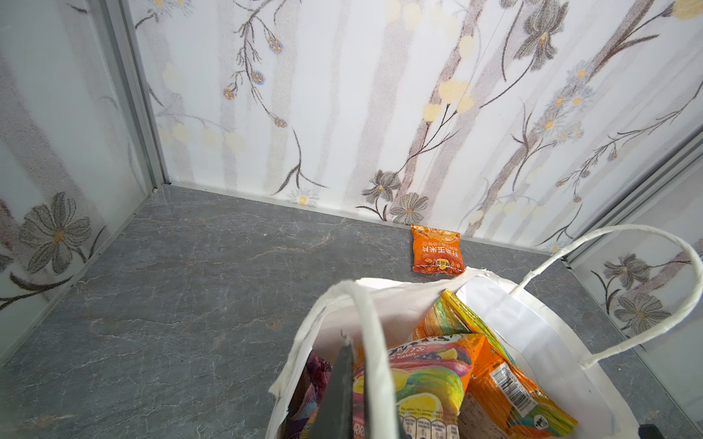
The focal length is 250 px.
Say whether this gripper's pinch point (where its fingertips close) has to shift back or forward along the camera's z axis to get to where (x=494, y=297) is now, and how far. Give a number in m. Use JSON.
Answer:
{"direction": "forward", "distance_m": 0.144}

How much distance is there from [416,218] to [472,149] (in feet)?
0.719

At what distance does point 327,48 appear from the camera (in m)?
0.436

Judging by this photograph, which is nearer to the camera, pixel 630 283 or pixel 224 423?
pixel 224 423

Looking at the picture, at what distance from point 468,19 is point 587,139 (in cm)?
42.1

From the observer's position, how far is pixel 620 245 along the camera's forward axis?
2.325 ft

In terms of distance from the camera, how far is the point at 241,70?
442mm

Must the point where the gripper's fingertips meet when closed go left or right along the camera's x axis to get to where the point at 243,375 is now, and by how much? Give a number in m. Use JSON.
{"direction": "left", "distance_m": 0.155}

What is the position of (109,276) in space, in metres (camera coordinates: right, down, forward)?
(-0.375, 0.084, 0.367)

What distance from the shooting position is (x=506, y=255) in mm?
705

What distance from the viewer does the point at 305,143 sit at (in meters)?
0.538

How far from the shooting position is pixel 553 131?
0.573 m

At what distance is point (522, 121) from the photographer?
0.552 m

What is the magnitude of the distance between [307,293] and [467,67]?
50.3 centimetres

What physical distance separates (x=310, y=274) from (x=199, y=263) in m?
0.191

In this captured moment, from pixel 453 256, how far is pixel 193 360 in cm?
51.9

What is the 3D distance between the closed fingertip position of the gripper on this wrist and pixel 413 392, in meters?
0.096

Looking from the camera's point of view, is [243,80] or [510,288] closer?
[510,288]

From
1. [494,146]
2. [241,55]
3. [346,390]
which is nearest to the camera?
[346,390]

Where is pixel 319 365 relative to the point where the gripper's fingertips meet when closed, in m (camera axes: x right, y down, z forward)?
(-0.038, 0.084, 0.144)

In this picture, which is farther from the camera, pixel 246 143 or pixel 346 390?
pixel 246 143

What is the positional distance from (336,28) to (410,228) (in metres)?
0.441

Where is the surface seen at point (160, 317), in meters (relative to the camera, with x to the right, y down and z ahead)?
(-0.284, 0.134, 0.349)

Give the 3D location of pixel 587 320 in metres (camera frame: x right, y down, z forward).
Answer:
(0.564, 0.241, 0.607)

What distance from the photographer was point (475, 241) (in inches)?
27.83

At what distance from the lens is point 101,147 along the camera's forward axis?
40.5 cm

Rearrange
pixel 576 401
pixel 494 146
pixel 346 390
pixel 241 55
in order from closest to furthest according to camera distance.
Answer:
pixel 346 390, pixel 576 401, pixel 241 55, pixel 494 146
